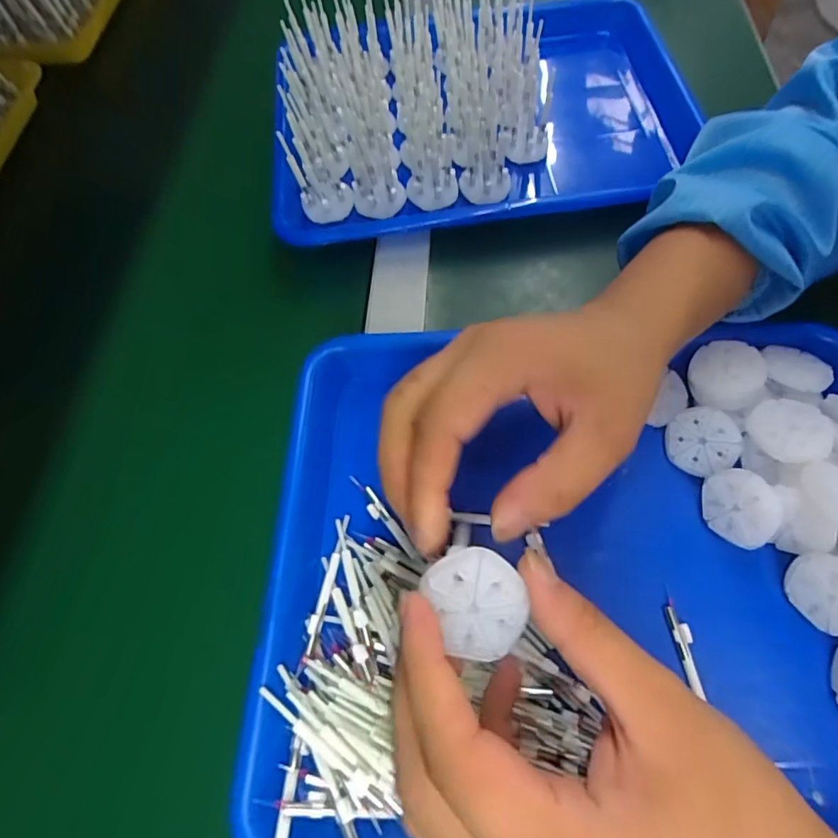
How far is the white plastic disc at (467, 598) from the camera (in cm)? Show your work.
Opposite edges: (474, 546), (474, 662)
Physical size ≈ 4.1 cm
Size in pixels = 662 - 546 = 116 px
Focal length ≈ 520 px
Distance from the camera = focal length · physical size / size in pixels = 520 · 4.1 / 116 = 18.4 cm
